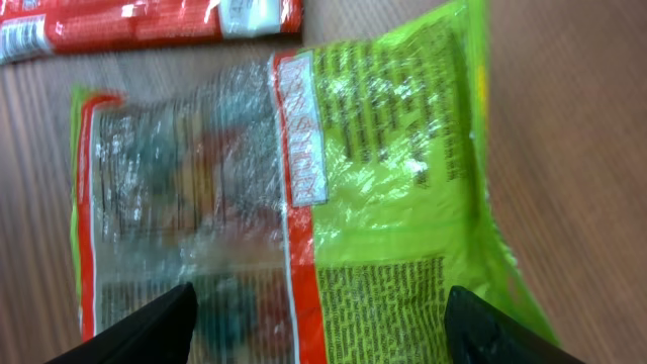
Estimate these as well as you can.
Prompt: Work out how far the surface at [594, 261] is from the surface at [429, 144].
Response: Approximately 70 millimeters

Prompt: Is distance camera to the surface at [594, 261] smaller than 80 millimeters? Reply YES or NO.
Response: NO

Prompt: Which object lies further away from the lens, the surface at [457, 169] or the surface at [71, 160]?
Response: The surface at [71, 160]

Prompt: Give me the direct distance from the surface at [625, 85] to the surface at [248, 176].
Response: Approximately 132 millimeters

